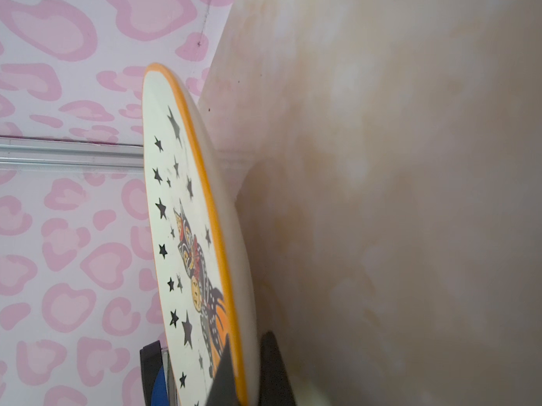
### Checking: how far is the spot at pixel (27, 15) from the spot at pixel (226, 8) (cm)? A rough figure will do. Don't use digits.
sixteen centimetres

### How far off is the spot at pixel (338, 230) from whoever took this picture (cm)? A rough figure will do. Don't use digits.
nine centimetres

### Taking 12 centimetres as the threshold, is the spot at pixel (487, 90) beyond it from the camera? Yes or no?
no

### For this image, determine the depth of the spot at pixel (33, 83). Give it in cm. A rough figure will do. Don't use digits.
twenty-seven centimetres

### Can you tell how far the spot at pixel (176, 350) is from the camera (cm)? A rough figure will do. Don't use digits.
twenty-one centimetres

